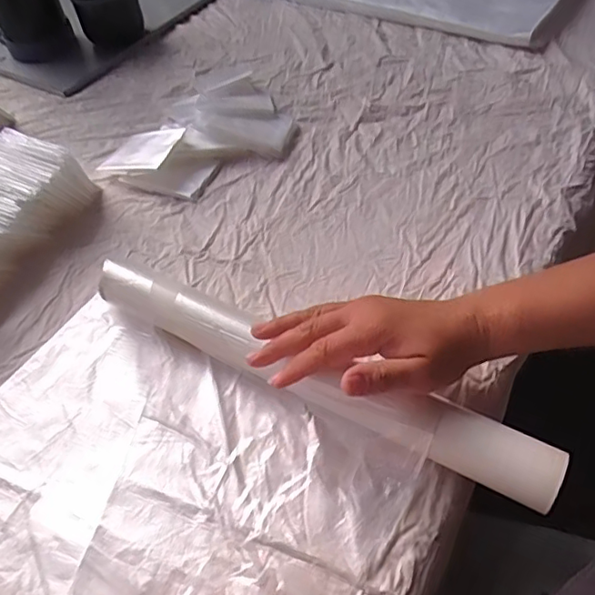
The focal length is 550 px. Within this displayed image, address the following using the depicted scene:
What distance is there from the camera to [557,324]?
346 mm

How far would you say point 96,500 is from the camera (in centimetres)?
36.8

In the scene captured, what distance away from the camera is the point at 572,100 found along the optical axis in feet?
2.02

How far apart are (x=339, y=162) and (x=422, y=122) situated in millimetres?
112

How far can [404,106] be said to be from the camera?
628 mm

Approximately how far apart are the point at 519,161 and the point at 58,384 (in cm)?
47.5

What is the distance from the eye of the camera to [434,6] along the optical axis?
28.32 inches

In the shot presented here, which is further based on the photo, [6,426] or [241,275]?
[241,275]

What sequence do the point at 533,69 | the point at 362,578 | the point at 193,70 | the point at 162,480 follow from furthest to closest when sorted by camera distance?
the point at 193,70, the point at 533,69, the point at 162,480, the point at 362,578

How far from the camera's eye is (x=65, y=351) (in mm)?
449

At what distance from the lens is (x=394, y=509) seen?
35.0cm

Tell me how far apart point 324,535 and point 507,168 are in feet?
1.30

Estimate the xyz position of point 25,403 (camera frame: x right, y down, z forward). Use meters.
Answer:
(-0.207, 0.081, 0.421)

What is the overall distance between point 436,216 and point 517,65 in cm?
27.8

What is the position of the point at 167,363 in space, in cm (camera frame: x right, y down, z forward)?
(-10.2, 5.2, 43.3)

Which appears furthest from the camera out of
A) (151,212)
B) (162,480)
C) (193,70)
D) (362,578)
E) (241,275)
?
(193,70)

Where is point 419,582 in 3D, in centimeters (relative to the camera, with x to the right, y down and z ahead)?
(7.4, 17.1, 33.1)

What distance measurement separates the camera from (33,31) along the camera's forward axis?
754 mm

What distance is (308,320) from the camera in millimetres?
369

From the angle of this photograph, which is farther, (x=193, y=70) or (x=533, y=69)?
(x=193, y=70)

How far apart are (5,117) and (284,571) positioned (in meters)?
0.60

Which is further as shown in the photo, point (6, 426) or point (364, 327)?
point (6, 426)

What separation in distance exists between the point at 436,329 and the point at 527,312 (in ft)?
0.20
